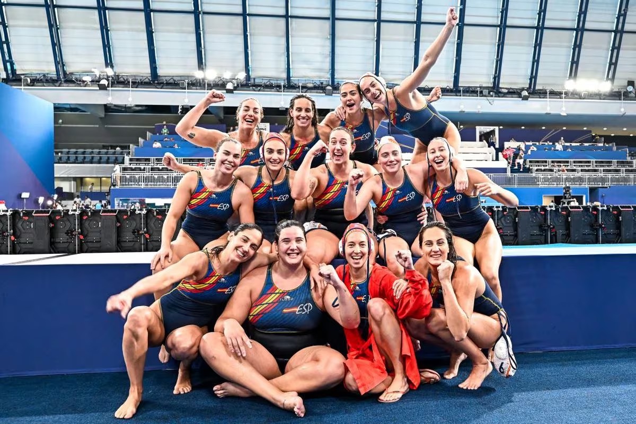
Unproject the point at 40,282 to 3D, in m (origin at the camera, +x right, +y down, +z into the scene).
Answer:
(-1.94, 0.49, 3.06)

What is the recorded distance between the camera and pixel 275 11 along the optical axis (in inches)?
633

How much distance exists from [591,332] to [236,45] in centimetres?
1601

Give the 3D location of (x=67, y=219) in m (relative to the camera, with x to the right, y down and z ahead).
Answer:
(-5.13, 0.16, 8.98)

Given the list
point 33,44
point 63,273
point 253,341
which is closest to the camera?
point 253,341

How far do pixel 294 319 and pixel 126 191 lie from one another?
1184cm

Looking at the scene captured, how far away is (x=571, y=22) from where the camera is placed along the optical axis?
1689 centimetres

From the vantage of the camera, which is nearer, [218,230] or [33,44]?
[218,230]

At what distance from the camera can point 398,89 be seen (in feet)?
11.7

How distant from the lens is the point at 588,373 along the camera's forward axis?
9.57 ft

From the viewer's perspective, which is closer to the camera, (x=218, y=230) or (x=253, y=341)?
(x=253, y=341)

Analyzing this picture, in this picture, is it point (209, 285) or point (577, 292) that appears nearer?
point (209, 285)

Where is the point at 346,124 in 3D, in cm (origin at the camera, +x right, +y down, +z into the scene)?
(25, -76, 381)

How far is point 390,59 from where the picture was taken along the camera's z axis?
56.0 feet

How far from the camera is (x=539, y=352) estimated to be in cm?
340

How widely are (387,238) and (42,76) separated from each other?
59.3 ft

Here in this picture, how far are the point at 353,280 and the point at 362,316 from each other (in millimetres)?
231

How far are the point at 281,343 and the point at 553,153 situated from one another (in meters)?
18.7

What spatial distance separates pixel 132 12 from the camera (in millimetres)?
15648

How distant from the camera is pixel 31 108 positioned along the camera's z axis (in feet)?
43.0

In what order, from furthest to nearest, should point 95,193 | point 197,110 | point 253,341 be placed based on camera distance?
point 95,193
point 197,110
point 253,341

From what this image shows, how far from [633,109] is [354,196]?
21.3 m

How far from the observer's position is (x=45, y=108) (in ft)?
46.2
